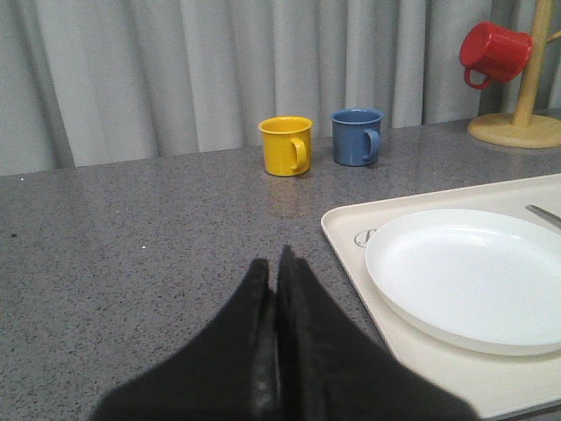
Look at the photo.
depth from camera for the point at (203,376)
0.064 m
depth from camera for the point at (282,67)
0.702 m
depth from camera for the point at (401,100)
0.766 m
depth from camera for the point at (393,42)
0.737 m
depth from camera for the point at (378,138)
0.600 m
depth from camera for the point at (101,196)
0.594 m
